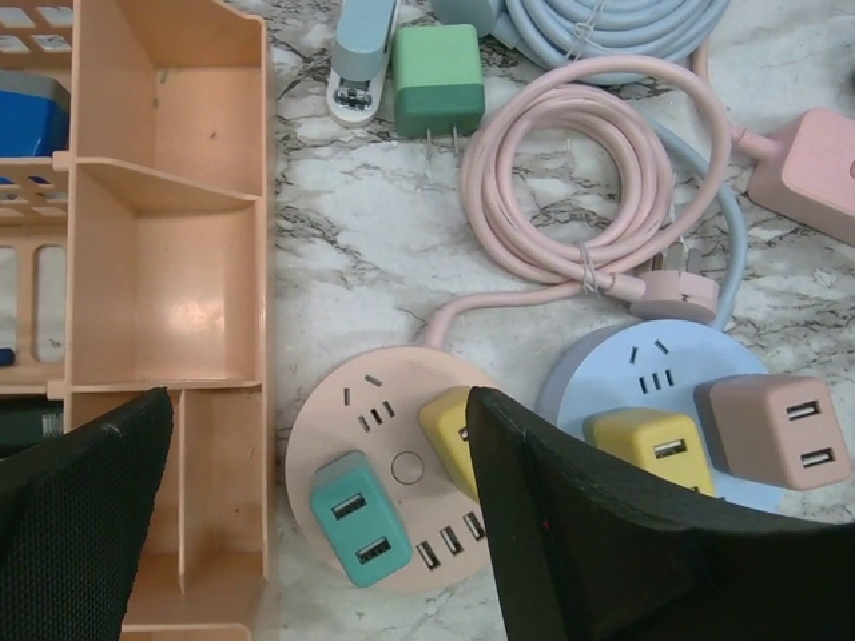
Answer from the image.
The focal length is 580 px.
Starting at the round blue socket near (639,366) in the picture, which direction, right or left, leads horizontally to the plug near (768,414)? Right
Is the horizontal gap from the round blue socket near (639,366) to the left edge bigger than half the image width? Yes
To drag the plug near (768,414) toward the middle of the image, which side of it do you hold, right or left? Left
